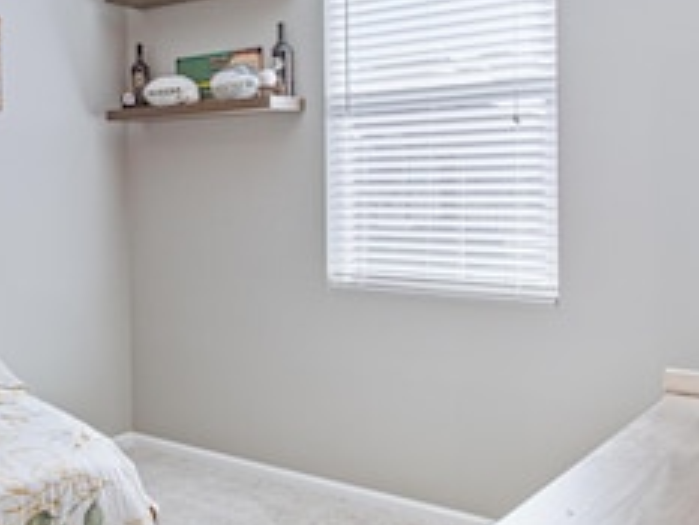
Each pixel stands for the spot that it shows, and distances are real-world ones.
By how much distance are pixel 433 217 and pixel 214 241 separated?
3.32 feet

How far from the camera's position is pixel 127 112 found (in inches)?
148

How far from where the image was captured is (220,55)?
12.4 feet

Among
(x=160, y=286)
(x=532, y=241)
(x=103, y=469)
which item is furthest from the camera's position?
(x=160, y=286)

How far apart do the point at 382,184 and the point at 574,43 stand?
0.82 metres

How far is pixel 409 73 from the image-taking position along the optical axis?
3.37 m

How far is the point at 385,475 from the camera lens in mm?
3536

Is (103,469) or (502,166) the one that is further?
(502,166)

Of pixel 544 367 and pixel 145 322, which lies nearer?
pixel 544 367

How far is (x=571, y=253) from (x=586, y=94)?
52 centimetres

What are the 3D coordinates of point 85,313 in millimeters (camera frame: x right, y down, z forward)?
(-1212, 241, 3841)

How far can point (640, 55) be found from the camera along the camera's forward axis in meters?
3.01

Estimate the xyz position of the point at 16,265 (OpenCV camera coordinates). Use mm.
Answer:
(-1408, 21, 3468)

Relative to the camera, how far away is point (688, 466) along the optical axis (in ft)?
5.81

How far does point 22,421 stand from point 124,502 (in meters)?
0.34

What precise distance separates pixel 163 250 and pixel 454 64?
5.12 feet

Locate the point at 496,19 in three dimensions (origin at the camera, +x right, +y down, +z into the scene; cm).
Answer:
(48, -86, 321)

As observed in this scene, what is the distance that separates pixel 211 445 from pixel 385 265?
1.20 meters

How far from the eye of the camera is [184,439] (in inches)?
158

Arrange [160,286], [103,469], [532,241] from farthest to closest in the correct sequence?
[160,286] > [532,241] > [103,469]

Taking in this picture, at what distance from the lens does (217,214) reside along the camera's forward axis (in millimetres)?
3834

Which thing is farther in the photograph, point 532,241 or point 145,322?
point 145,322

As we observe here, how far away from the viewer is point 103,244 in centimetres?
393
